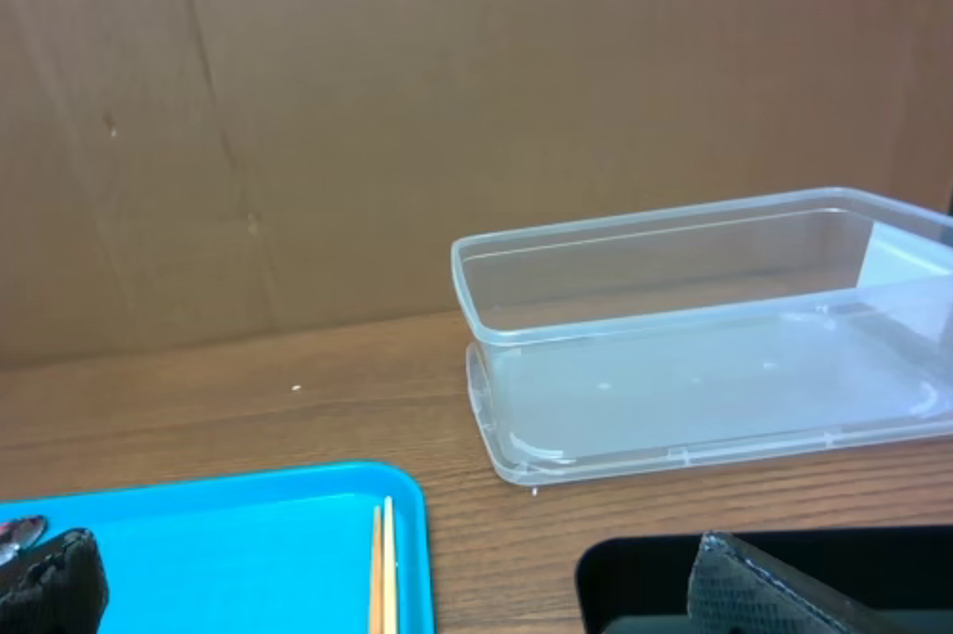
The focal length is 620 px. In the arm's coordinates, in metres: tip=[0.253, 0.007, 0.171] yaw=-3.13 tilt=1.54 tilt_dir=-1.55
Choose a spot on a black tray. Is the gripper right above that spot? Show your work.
Black tray: at (923, 574)
Going straight down, the gripper lands: below the image
Offset right in the image ≈ 0.200 m
Offset up in the image ≈ 0.118 m
Image right, in the arm's axes = (cos(yaw), sin(yaw)) = (cos(-3.13), sin(-3.13)) = (-1.000, -0.012)
Image up, in the arm's axes = (-sin(yaw), cos(yaw)) = (0.012, -1.000)
Move = offset right × image right + offset up × image up = 0.200 × (-1.000, -0.012) + 0.118 × (0.012, -1.000) = (-0.199, -0.120) m
Target = tip + move = (0.253, 0.007) + (-0.199, -0.120) = (0.054, -0.113) m
Distance to move = √((-0.199)² + (-0.120)²) = 0.232 m
Lined up (within 0.02 m)? 0.232 ≥ 0.02, so no
